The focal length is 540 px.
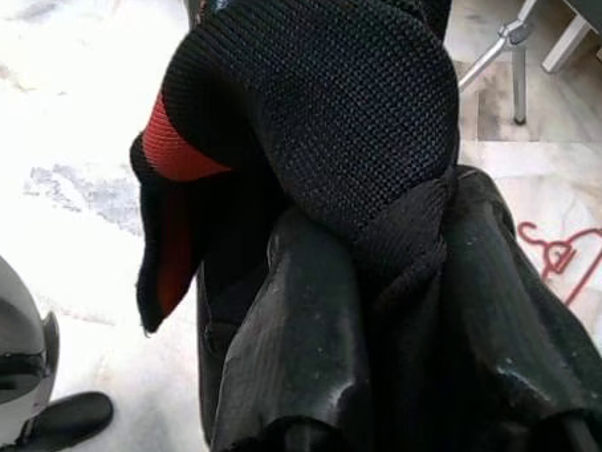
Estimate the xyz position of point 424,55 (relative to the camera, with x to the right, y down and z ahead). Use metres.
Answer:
(0.015, -0.021, 0.066)

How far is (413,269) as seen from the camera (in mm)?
63

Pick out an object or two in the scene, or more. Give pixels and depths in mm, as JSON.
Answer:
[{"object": "fabric", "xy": [312, 90], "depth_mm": 68}]

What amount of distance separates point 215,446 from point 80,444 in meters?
0.767

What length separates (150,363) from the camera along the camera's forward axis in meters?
0.817

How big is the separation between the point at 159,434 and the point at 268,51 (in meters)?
0.790

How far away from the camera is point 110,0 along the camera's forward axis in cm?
126.8

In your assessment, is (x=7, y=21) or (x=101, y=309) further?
(x=7, y=21)

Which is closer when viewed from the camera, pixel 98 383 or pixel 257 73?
pixel 257 73

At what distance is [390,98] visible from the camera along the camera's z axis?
0.217ft

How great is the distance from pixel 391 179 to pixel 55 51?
125.0 cm

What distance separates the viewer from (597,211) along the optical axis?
45.11 inches

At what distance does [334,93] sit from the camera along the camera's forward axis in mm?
67

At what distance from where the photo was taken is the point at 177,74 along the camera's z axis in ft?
0.253

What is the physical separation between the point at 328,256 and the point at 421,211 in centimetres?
1.3

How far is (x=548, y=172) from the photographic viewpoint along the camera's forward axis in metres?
1.187

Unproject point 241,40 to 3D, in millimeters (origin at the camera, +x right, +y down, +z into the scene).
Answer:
(-8, -24, 71)

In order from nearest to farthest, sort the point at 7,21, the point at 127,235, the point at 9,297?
the point at 9,297 < the point at 127,235 < the point at 7,21
